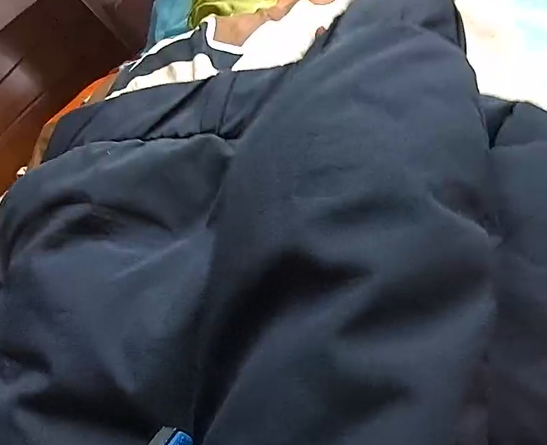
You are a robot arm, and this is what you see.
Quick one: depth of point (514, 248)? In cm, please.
9.5 centimetres
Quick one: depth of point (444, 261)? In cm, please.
7.9 centimetres
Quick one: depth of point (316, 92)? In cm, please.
10.4 centimetres
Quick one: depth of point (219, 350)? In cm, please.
9.7 centimetres
